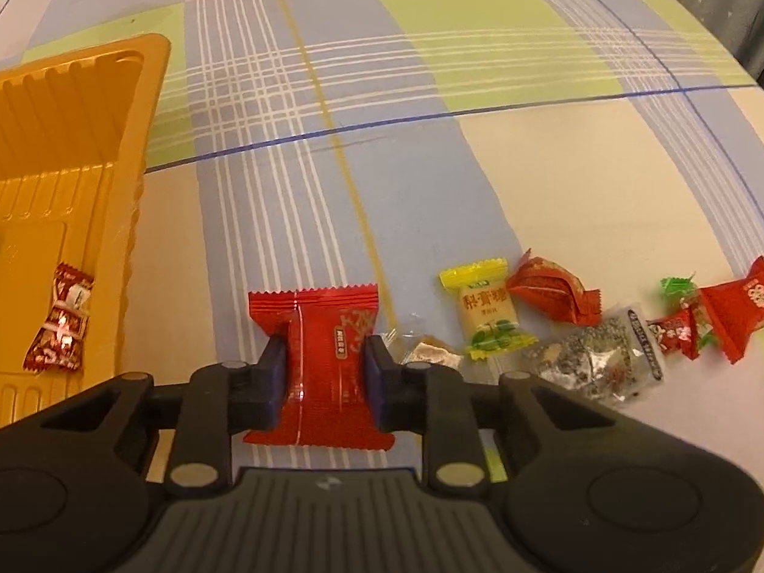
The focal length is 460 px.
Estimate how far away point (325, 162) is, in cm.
23.7
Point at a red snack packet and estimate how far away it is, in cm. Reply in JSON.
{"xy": [321, 367], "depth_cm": 14.4}
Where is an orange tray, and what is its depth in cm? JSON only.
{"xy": [34, 117], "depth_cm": 20.8}
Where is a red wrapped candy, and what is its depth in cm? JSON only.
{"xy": [552, 290], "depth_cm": 17.9}
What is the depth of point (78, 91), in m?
0.20
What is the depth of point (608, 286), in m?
0.20
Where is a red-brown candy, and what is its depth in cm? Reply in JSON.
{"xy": [58, 318], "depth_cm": 17.5}
